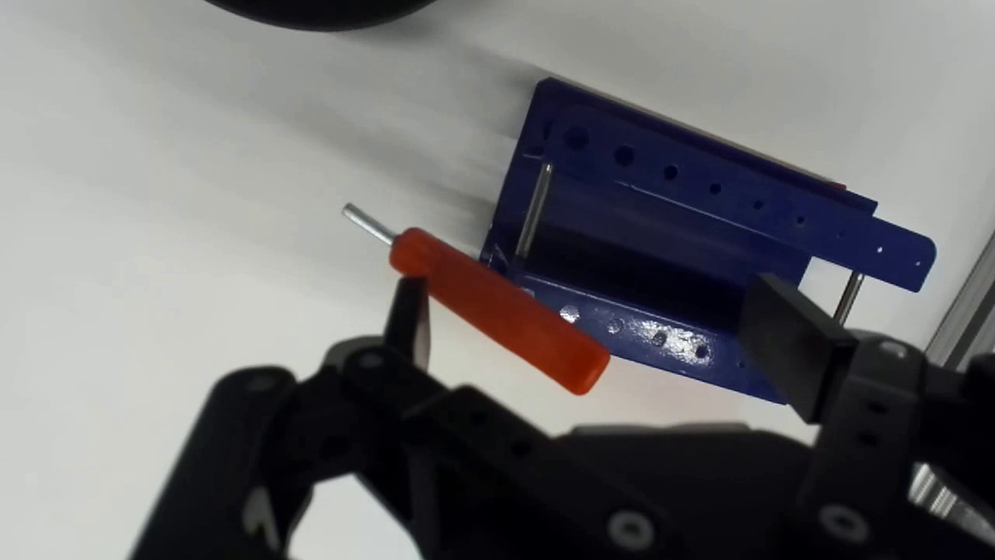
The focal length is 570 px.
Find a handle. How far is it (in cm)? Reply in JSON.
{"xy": [523, 325], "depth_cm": 18.2}
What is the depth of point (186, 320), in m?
0.347
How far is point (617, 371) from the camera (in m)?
0.375
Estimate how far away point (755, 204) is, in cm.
28.4
